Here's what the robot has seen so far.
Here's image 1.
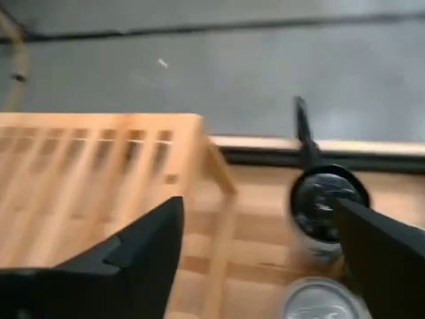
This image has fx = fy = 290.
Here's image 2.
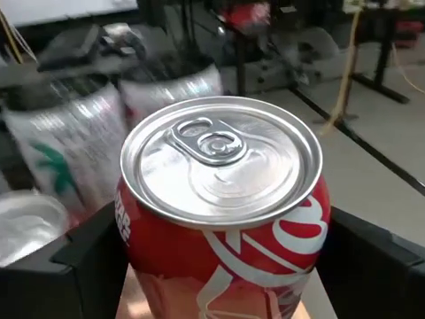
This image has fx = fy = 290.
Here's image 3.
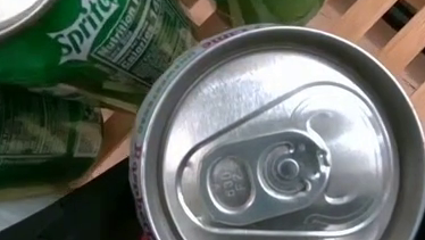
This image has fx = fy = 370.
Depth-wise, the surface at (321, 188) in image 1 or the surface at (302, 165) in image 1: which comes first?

the surface at (321, 188) in image 1

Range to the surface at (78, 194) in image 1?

229 millimetres

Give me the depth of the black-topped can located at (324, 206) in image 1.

185 millimetres

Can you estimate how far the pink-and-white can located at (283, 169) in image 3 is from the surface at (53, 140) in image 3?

127 millimetres

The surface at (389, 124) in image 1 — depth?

1212 millimetres

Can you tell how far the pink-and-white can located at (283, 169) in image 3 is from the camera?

71 millimetres

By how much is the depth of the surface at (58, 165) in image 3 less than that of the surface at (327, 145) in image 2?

1949 millimetres

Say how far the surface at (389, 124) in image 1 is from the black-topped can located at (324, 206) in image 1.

1272 millimetres

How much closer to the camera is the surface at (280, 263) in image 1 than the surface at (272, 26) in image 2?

1649 millimetres

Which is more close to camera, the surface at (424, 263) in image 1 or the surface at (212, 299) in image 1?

the surface at (424, 263) in image 1

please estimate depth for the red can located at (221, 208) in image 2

73 millimetres

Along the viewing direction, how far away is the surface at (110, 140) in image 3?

213 millimetres

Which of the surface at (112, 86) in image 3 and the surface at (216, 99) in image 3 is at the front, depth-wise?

the surface at (216, 99) in image 3

